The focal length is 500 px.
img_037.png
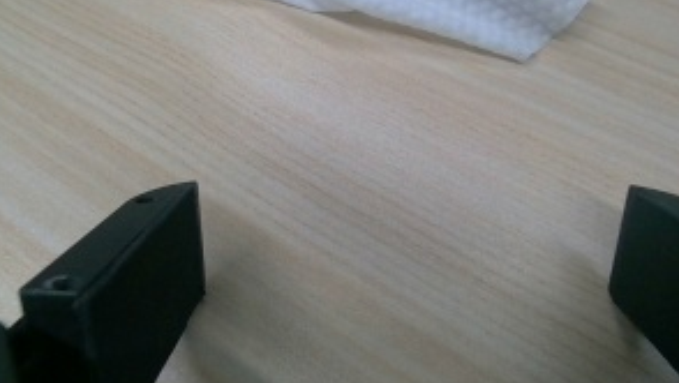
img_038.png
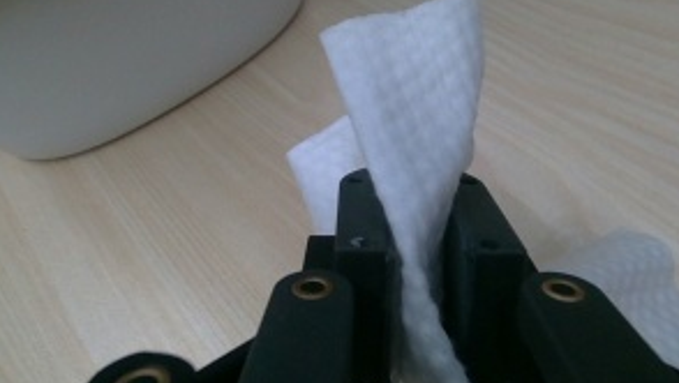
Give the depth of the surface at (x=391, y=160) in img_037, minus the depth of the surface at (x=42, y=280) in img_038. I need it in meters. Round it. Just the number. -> -0.08
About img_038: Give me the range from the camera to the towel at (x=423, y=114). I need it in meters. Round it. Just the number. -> 0.09
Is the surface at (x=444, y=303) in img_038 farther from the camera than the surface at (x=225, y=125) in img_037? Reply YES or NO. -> NO
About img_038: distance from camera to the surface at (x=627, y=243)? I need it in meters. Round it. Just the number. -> 0.15
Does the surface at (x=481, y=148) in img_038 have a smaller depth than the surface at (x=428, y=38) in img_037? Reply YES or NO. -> NO
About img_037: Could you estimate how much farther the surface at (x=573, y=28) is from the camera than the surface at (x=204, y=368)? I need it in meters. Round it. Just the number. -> 0.04
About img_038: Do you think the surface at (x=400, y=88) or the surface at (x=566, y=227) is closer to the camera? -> surface at (x=400, y=88)
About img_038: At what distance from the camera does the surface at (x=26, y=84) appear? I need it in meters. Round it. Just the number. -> 0.19
